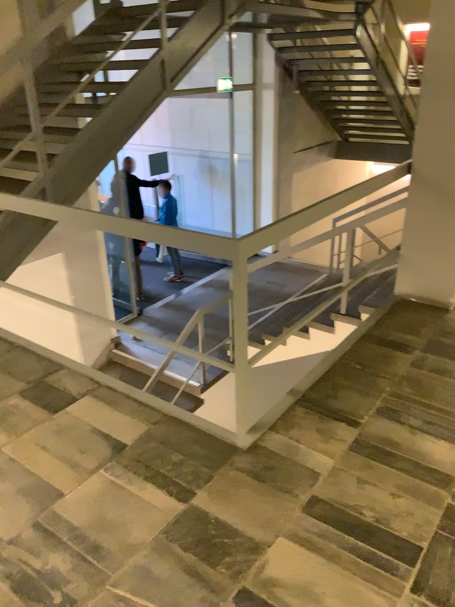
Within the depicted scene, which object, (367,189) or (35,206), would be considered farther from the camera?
(367,189)

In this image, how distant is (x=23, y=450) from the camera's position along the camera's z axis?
2146mm

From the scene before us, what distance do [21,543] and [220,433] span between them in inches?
33.9

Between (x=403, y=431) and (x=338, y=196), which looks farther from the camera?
(x=338, y=196)

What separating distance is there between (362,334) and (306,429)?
940mm

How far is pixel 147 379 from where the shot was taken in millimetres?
2475

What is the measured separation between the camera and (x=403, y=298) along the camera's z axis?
3.39m

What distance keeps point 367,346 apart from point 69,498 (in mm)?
1756

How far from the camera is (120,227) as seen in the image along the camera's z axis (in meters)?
2.26

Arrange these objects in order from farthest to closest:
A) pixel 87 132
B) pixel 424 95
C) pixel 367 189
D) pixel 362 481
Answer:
pixel 87 132 → pixel 424 95 → pixel 367 189 → pixel 362 481

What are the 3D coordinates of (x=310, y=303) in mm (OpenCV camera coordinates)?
(448, 35, 2688)

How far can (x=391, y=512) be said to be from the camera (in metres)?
1.79

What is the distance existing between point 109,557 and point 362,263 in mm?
2082

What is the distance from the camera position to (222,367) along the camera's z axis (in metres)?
2.21

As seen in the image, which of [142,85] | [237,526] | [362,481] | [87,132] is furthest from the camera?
[142,85]

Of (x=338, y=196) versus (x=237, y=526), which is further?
(x=338, y=196)

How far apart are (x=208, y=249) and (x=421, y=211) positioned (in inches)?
70.7

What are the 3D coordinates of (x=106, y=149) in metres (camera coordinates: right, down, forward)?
(-0.91, -1.12, 3.82)

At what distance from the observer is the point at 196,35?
4.22 m

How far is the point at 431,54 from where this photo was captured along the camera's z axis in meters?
2.84

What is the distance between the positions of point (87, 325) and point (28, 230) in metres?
1.08

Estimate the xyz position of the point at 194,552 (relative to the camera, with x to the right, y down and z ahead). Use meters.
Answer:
(-0.11, 0.85, 1.67)

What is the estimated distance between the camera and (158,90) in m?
4.16
